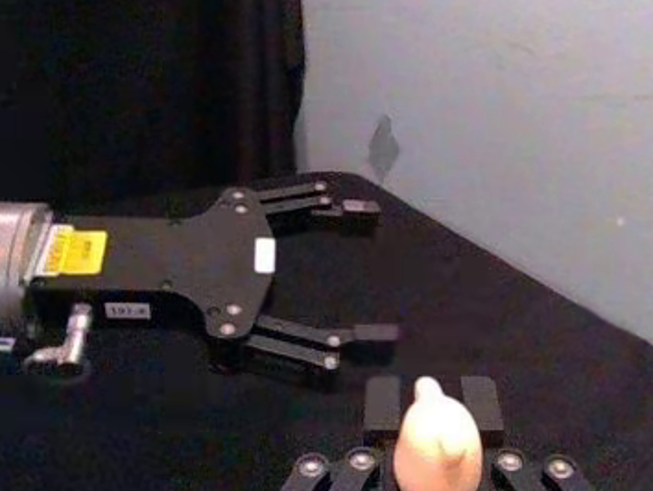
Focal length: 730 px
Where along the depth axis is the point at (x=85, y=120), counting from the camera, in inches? 35.0 inches or so.
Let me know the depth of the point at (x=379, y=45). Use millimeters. Maybe 748 millimeters.
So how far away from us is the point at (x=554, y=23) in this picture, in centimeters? The point at (x=554, y=23) sits about 51.2 centimeters away.
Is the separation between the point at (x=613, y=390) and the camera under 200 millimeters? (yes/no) no
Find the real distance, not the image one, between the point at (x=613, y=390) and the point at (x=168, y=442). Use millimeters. Roughly 263 millimeters in a straight line.
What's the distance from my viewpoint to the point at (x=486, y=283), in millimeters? Its depth is about 581 millimeters.
